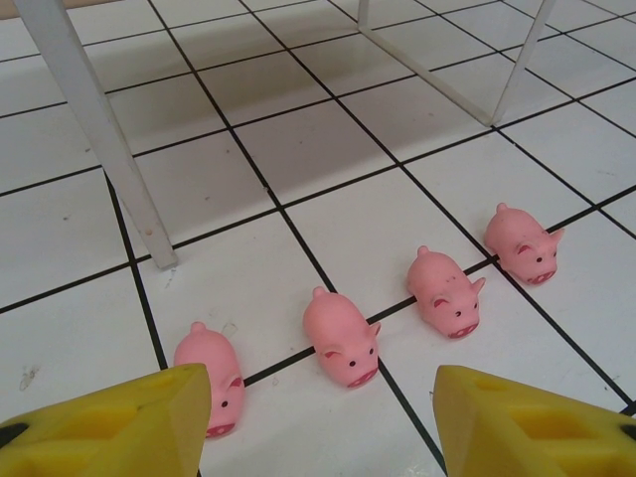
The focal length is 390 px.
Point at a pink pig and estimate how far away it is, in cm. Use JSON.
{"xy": [341, 335], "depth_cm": 18.7}
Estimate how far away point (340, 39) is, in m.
0.42
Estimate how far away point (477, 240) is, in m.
0.26
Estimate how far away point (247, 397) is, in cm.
19.3
